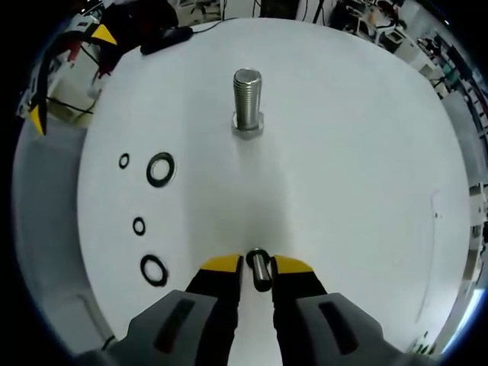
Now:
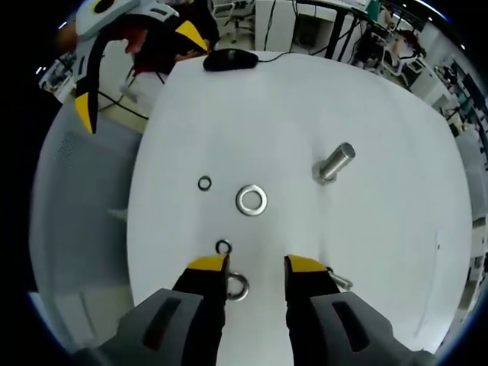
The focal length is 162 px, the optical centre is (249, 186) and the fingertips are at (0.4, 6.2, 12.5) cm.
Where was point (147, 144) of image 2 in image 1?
[91, 138]
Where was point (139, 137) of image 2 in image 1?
[85, 133]
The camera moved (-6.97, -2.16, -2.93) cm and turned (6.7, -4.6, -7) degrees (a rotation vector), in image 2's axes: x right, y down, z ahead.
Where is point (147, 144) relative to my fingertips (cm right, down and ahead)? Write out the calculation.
In image 1: (91, 138)
Lens distortion: too large to triangulate
Depth ≈ 21.2 cm
Right of the camera ≈ -16.0 cm
Down from the camera ≈ -6.6 cm
Offset = (right, down, depth) - fingertips = (-16.0, -6.6, 21.2) - (0.4, 6.2, 12.5) = (-16.4, -12.8, 8.7) cm
Between the fingers? no
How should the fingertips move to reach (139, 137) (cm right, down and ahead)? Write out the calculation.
In image 1: (85, 133)
Lens distortion: too large to triangulate
Depth ≈ 22.1 cm
Right of the camera ≈ -18.7 cm
Down from the camera ≈ -8.3 cm
Offset = (right, down, depth) - fingertips = (-18.7, -8.3, 22.1) - (0.4, 6.2, 12.5) = (-19.1, -14.5, 9.6) cm
Between the fingers? no
